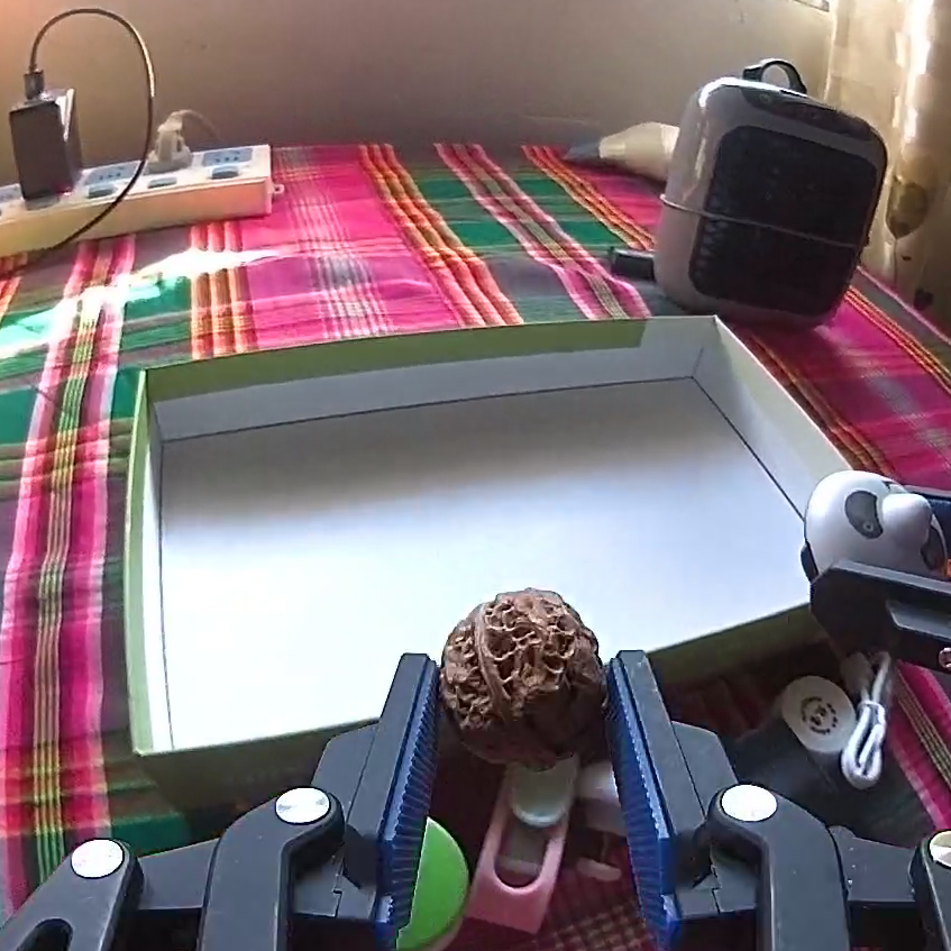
depth from camera for the box near (323, 505)
Use centimetres. -> 23.1 centimeters
What's the grasp width for the walnut near (522, 687)? Use centimetres. -> 2.8 centimeters
Report the depth value at the walnut near (522, 687). Use centimetres. -> 10.6 centimeters
need distance the walnut near (522, 687) to the box near (323, 505)
Use centimetres. -> 14.5 centimeters
